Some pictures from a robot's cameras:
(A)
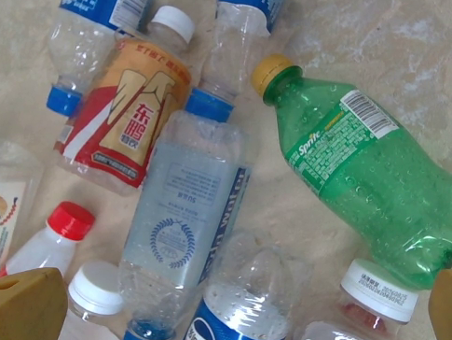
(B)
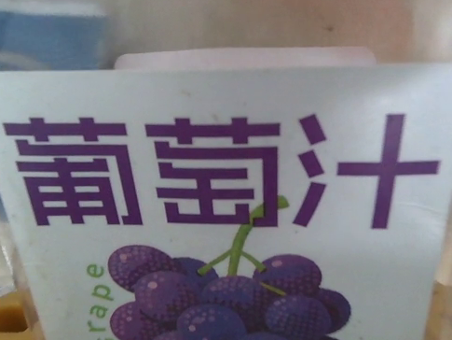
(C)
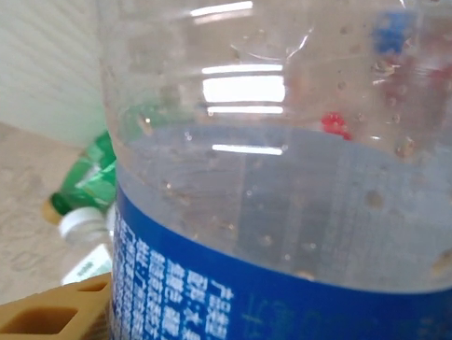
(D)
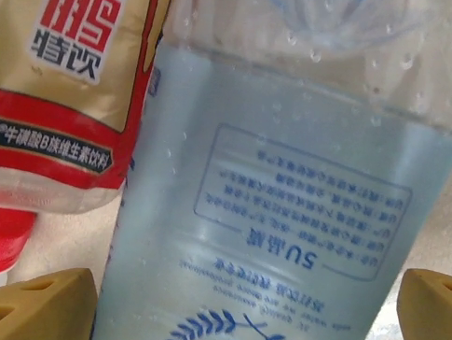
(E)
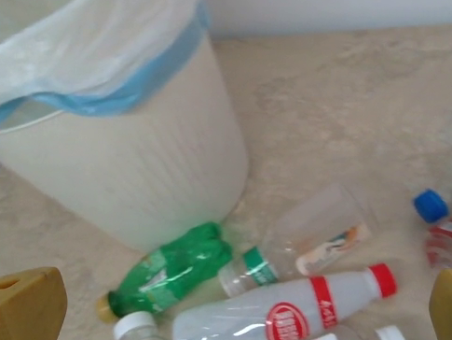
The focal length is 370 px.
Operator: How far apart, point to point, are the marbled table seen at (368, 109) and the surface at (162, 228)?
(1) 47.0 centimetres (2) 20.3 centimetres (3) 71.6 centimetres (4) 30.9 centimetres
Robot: (4)
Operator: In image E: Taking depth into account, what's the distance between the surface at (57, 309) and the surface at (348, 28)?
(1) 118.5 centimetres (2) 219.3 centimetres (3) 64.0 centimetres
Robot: (3)
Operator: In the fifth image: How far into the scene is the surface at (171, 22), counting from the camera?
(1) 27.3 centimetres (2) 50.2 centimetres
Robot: (1)
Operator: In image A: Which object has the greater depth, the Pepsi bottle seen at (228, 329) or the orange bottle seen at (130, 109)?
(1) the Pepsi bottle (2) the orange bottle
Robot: (2)
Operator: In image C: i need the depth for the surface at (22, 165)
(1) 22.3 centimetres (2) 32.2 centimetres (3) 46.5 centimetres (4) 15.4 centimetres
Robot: (3)
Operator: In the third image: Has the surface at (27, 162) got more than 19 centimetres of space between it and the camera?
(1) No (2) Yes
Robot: (2)
